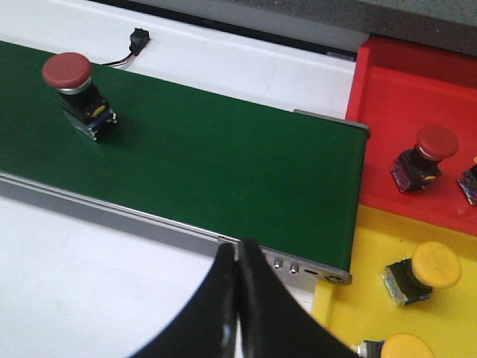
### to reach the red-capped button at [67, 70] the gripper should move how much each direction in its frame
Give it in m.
Left: 0.138 m, then up: 0.042 m, then forward: 0.204 m.

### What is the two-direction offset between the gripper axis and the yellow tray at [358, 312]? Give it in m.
Right: 0.108 m, then down: 0.171 m.

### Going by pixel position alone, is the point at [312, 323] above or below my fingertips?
Below.

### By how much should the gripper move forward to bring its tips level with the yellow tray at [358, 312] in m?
0.176 m.

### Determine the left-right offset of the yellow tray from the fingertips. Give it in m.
Right: 0.108 m.

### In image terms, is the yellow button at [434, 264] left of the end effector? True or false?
False.

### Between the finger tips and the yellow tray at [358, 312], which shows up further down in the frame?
The yellow tray at [358, 312].

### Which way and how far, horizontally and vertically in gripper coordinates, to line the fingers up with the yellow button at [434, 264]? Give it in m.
Right: 0.151 m, then down: 0.099 m.

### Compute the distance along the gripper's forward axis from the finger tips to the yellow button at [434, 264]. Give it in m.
0.148 m.

